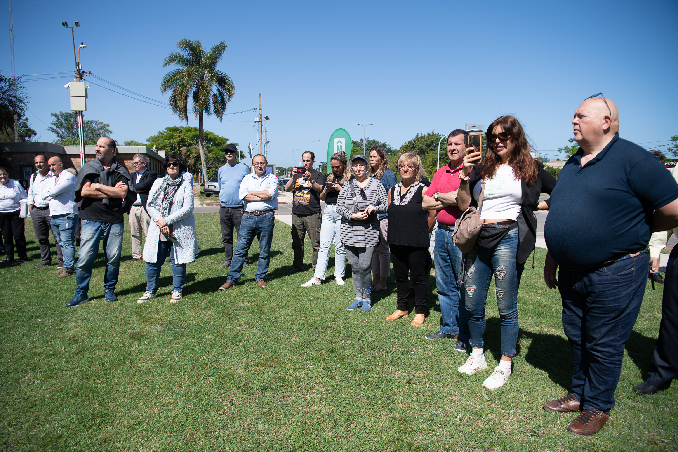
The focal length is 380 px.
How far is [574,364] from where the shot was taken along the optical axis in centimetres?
293

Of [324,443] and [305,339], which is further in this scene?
[305,339]

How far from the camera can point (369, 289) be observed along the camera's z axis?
5.11 metres

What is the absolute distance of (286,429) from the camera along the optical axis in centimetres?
265

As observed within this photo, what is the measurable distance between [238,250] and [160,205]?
1.34m

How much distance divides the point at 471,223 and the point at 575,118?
984 millimetres

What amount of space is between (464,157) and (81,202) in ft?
16.9

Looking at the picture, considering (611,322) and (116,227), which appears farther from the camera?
(116,227)

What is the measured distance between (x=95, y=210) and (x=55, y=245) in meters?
5.76

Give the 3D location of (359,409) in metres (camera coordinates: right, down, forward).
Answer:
(0.16, 1.38, 2.88)

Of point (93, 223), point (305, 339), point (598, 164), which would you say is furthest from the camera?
point (93, 223)

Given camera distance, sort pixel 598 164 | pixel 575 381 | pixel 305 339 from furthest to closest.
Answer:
1. pixel 305 339
2. pixel 575 381
3. pixel 598 164

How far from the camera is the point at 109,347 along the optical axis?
12.7 feet

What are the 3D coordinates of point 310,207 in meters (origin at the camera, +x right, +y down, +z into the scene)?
(-0.49, -0.32, 6.72)

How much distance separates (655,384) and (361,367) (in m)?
2.39

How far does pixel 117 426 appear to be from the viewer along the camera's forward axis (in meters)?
2.65

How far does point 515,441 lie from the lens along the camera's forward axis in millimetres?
2537

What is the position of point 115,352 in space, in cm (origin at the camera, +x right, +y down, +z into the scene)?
(-217, 123, 373)

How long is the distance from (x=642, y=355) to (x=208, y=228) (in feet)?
37.0

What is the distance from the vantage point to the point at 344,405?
2.93 meters

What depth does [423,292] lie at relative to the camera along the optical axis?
455cm

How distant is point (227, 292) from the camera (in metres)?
5.79

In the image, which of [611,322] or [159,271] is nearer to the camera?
[611,322]
